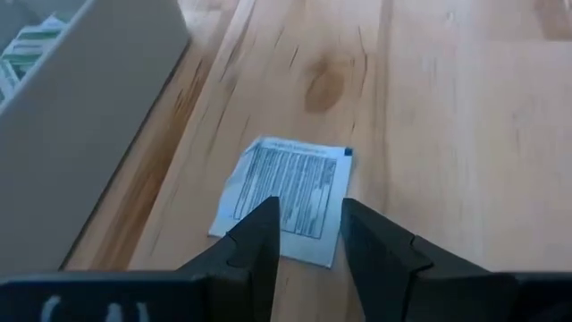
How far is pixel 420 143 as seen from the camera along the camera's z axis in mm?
124

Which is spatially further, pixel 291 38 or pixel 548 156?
pixel 291 38

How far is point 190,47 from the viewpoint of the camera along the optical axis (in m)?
0.174

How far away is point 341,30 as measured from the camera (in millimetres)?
162

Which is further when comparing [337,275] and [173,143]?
[173,143]

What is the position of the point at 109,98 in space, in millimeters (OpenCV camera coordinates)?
(-77, -28, 124)

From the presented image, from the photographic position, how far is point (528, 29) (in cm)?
14.2

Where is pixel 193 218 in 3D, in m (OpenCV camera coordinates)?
(-0.040, 0.024, 0.123)

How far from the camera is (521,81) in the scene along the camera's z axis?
130mm

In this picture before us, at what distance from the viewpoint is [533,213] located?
0.343 ft

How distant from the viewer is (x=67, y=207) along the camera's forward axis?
0.117m

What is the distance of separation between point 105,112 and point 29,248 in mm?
59

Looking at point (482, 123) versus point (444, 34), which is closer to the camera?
point (482, 123)

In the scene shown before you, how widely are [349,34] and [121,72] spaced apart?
4.59 inches

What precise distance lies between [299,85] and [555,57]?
119 mm

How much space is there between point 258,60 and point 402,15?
0.084 m

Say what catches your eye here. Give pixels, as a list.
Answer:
- small white square packet [284,199]

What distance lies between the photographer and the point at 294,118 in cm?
13.9
